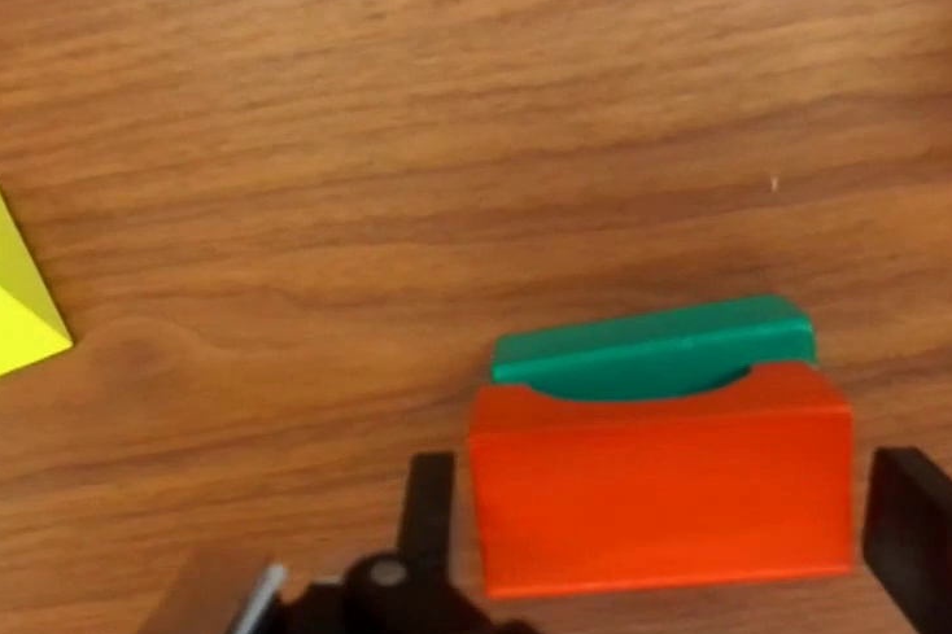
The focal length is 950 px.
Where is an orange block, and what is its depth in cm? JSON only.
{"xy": [681, 490], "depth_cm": 15.7}
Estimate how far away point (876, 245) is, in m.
0.198
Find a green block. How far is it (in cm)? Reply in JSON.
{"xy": [669, 354], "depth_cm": 17.3}
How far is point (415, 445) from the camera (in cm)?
21.3
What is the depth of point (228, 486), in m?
0.218
